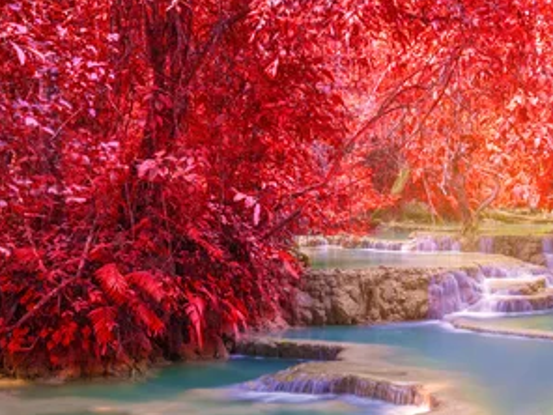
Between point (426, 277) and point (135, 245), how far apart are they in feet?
20.5

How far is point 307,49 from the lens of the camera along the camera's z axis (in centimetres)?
928

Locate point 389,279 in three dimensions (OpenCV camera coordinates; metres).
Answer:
(1.91, 1.22, 14.25)

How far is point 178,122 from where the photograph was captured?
10.2 m

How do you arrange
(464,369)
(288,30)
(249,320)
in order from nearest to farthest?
(288,30)
(464,369)
(249,320)

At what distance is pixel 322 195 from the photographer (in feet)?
38.5

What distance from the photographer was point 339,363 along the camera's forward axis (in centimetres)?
973

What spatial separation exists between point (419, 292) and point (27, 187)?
8.49 meters

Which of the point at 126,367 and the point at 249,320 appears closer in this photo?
the point at 126,367

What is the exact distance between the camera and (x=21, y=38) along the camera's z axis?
560 centimetres

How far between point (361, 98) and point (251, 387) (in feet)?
23.2

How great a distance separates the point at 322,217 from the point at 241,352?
2.16m

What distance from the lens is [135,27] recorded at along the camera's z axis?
10.1 meters

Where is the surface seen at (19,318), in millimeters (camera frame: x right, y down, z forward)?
(-2931, 1274, 9755)

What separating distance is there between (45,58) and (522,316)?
10.6m

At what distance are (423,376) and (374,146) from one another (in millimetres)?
12198

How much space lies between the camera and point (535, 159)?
9.82 m

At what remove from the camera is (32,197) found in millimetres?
8379

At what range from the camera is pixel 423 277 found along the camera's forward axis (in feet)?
47.3

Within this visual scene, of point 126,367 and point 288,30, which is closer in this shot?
point 288,30

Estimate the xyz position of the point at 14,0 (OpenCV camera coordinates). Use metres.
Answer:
(-2.11, -1.66, 7.02)

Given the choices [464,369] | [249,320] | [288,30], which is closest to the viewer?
[288,30]

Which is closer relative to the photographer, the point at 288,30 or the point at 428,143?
the point at 288,30
